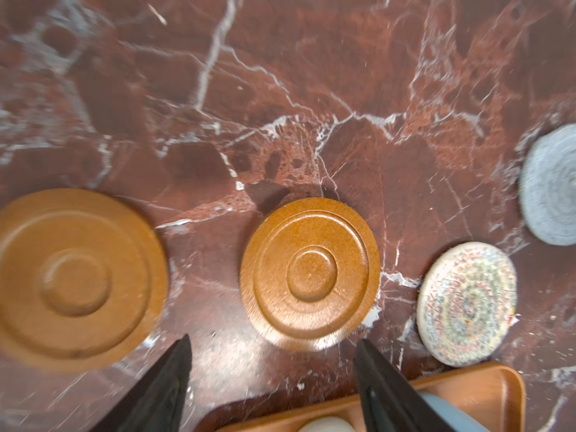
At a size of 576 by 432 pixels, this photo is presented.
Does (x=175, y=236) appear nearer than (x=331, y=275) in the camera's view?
Yes

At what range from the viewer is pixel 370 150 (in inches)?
7.70

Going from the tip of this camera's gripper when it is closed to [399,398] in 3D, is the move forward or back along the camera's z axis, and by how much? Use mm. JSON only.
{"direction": "back", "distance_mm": 28}

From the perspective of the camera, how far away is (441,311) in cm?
22.1

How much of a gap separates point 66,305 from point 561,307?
43.7 cm

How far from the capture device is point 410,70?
0.649ft

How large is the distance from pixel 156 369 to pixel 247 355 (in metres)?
0.127

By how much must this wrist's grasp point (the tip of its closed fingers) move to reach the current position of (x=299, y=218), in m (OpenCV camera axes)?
(0.015, -0.049, 0.080)

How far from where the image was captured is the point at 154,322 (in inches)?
6.13

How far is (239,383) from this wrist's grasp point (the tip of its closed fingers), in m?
0.120

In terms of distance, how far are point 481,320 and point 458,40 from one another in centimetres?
22.7

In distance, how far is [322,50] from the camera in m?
0.178

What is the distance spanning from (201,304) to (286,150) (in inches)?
4.77

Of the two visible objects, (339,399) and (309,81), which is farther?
(339,399)

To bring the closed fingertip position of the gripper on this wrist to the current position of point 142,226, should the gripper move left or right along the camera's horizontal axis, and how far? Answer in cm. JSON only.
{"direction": "left", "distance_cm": 8.5}

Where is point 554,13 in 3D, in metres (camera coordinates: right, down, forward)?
(0.231, -0.166, 0.228)

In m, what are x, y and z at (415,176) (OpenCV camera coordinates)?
(0.104, -0.031, 0.208)

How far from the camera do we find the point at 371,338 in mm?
214

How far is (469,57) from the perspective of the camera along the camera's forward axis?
21.0cm

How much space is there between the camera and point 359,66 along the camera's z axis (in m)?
0.187

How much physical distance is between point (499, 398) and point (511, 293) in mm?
102

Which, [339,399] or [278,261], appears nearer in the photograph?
[278,261]

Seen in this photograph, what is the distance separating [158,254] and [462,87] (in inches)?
10.43

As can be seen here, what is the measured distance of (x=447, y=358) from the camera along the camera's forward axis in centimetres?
22.7

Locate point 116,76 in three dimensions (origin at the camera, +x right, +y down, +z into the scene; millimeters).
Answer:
(-109, -82, 146)
